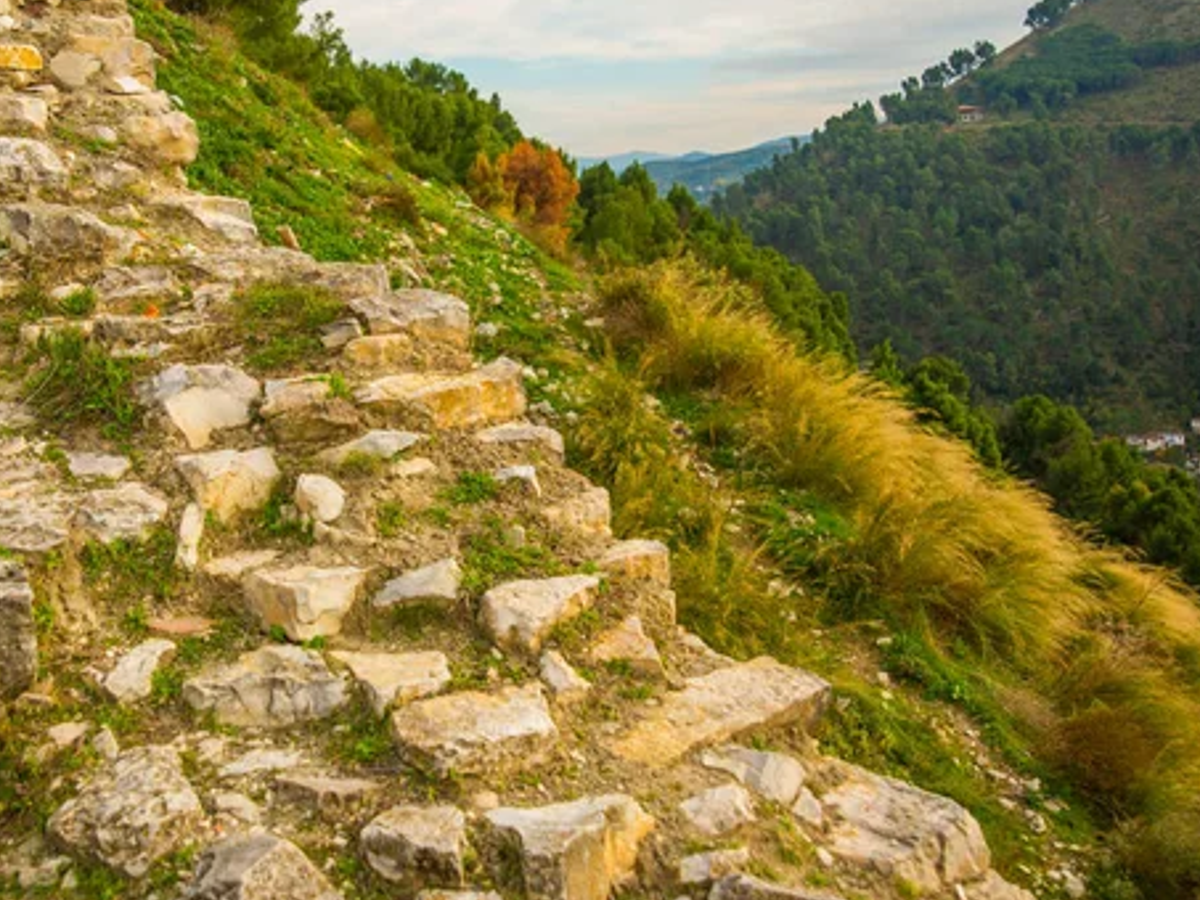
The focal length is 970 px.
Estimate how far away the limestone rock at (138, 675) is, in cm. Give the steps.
Opposite edges: (170, 640), (117, 702)
Physical size: about 23.6 cm
Apparent size = sqrt((170 - 117)^2 + (702 - 640)^2) = 82 px
Distance = focal length * physical size / apparent size = 970 * 23.6 / 82 = 279.2 cm
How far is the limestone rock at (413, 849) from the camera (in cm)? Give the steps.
Opposite edges: (358, 842), (468, 842)
Physical size: about 25.3 cm
Apparent size = 468 - 358 = 110 px
Distance = focal length * physical size / apparent size = 970 * 25.3 / 110 = 223.1 cm
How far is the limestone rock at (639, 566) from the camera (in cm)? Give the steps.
Opposite edges: (598, 558), (671, 575)
Physical size: about 28.3 cm
Apparent size = sqrt((671 - 598)^2 + (575 - 558)^2) = 75 px
Distance = focal length * physical size / apparent size = 970 * 28.3 / 75 = 366.0 cm
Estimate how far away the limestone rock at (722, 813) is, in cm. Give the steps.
Opposite edges: (689, 824), (749, 794)
Physical size: about 17.9 cm
Apparent size = sqrt((749 - 689)^2 + (824 - 794)^2) = 67 px
Distance = focal length * physical size / apparent size = 970 * 17.9 / 67 = 259.1 cm
